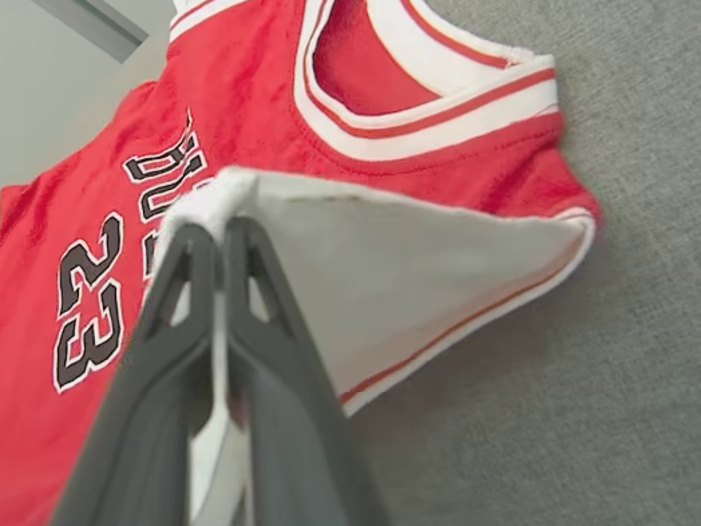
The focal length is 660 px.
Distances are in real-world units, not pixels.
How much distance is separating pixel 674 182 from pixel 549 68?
1.91 inches

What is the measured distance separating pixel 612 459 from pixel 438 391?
0.05 m

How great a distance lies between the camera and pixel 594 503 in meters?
0.19

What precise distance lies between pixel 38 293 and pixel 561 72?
323 millimetres

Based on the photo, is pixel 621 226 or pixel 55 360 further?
pixel 55 360

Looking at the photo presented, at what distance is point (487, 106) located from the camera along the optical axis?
215 millimetres

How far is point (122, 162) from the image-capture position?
36.7cm

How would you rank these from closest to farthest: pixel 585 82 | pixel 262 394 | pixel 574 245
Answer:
1. pixel 262 394
2. pixel 574 245
3. pixel 585 82

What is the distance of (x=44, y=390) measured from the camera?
1.155 feet

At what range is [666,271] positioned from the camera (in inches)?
7.45

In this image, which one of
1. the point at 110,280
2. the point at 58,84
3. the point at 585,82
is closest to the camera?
the point at 585,82

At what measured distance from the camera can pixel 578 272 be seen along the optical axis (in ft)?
0.66

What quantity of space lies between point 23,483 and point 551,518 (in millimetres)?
261

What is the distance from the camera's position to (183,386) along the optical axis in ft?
0.25

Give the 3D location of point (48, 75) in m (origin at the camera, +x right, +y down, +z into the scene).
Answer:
(-0.444, -0.277, 0.895)

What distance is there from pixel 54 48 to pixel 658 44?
2.823ft

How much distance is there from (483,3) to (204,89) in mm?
143

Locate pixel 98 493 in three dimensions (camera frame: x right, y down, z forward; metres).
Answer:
(-0.023, 0.022, 0.060)

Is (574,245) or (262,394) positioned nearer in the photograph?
(262,394)

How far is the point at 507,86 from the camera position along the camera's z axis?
21.4 cm

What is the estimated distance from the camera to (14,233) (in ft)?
1.43

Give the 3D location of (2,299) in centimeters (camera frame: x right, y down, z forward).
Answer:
(-23.7, 2.8, 42.1)

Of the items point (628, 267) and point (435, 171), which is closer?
point (628, 267)
